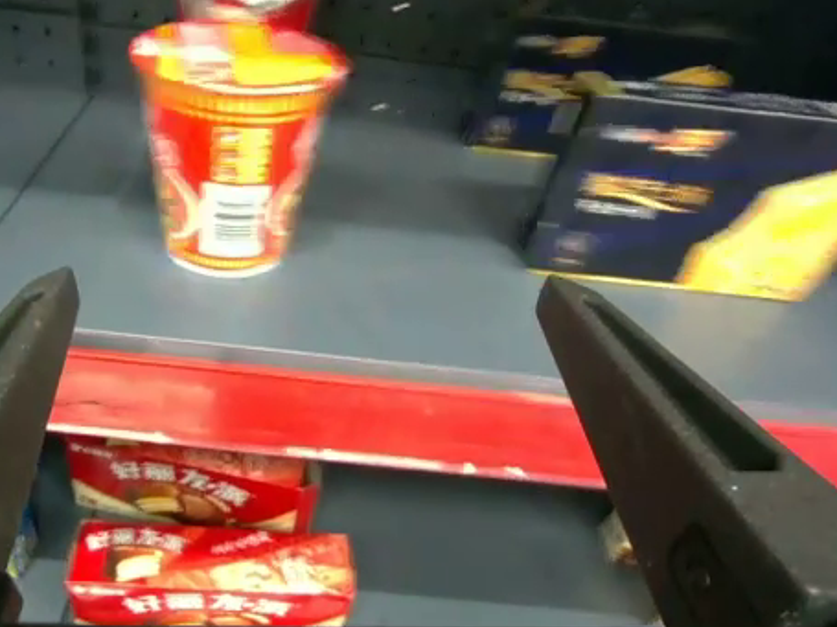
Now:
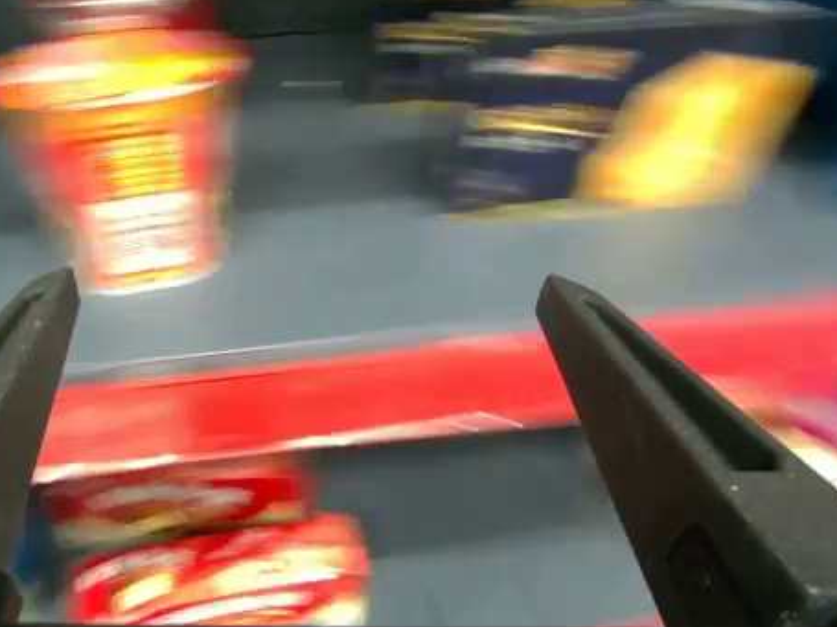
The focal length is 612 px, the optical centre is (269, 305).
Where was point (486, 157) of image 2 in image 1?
[569, 214]
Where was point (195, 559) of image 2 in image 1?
[195, 549]
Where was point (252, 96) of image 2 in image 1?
[343, 111]
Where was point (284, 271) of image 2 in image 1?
[347, 284]
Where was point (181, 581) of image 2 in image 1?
[178, 567]
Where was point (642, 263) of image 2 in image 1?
[707, 350]
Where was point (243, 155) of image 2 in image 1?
[325, 165]
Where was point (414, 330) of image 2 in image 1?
[466, 367]
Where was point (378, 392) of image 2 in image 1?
[418, 420]
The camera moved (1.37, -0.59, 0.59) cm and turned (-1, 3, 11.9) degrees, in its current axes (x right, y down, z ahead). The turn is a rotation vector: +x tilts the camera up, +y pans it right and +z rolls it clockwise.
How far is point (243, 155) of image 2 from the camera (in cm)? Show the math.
Same point in image 1: (325, 165)
Lens distortion: small
With the camera's turn undone = (325, 165) rotated by (1, -3, -11.9) degrees = (262, 149)
Shift in x = 262 − 243 = 19 px
Pixels from centre = 262 − 269 = -7 px
Depth = (focal length × move right − pixels from centre × move ahead) / shift = (612 × 1.37 − (-7) × 0.59) / 19 = (838.44 − (-4.13)) / 19 = 842.57 / 19 = 44.3 cm
